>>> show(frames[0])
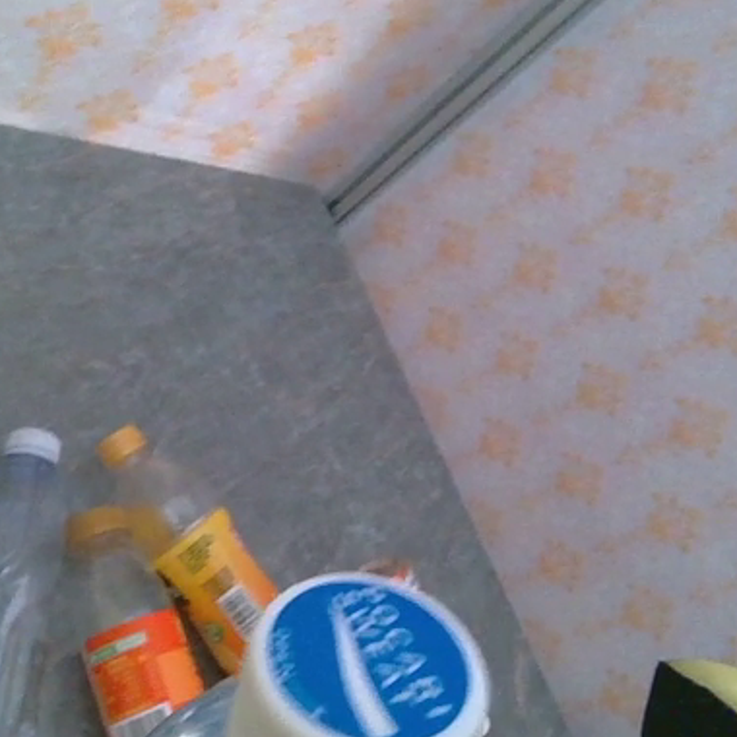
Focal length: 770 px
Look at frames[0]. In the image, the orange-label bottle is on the left.
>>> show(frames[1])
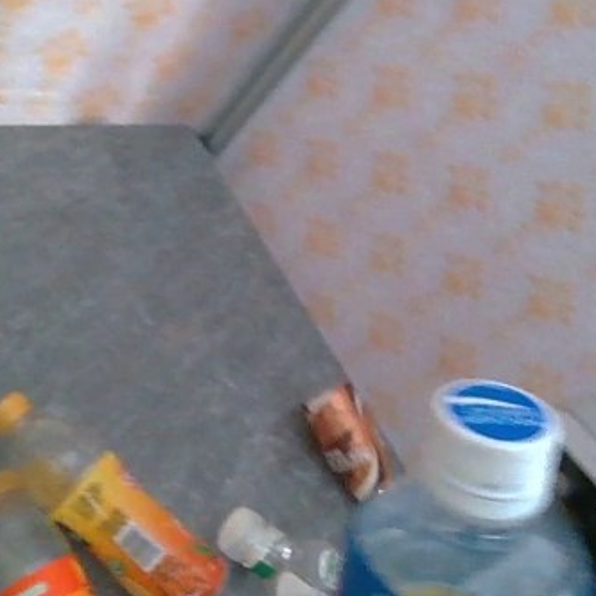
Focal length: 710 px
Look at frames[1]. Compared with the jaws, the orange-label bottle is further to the left in the image.
